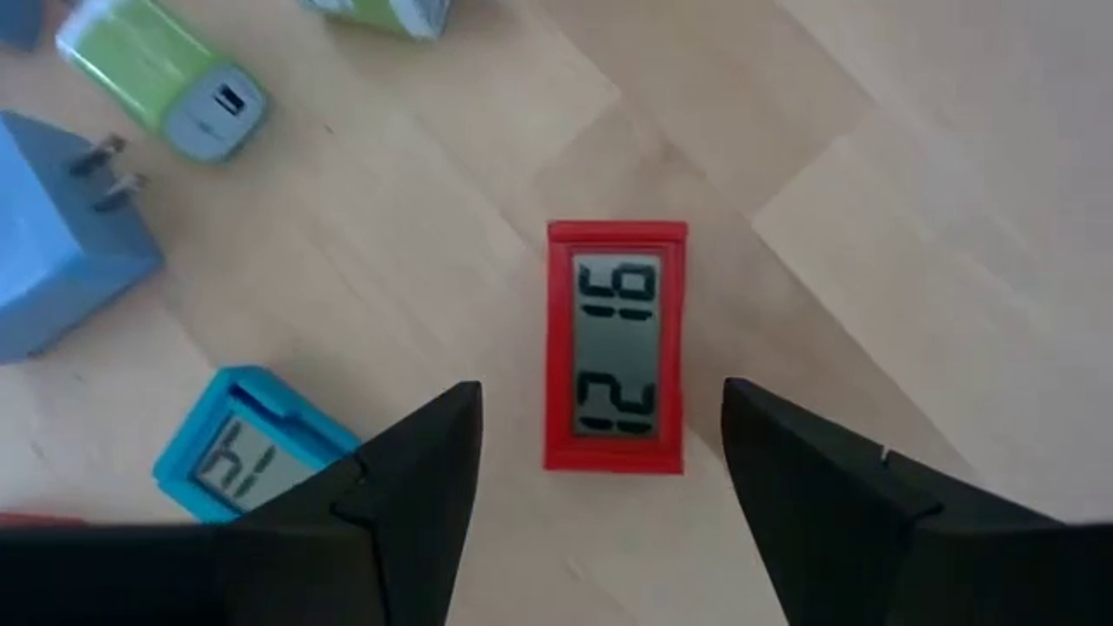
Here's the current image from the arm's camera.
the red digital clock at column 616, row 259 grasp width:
3.2 centimetres
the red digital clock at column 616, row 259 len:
6.1 centimetres
